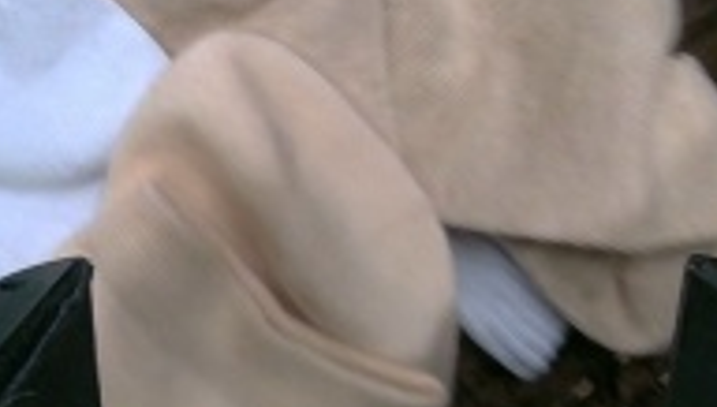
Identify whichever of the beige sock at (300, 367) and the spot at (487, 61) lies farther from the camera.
The spot at (487, 61)
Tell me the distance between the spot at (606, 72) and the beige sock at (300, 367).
8.0 centimeters
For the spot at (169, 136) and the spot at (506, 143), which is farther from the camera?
The spot at (506, 143)
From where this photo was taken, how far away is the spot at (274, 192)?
14.7 centimeters
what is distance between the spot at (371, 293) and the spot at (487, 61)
5.3 centimeters
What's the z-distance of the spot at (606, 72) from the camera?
15.8 centimeters
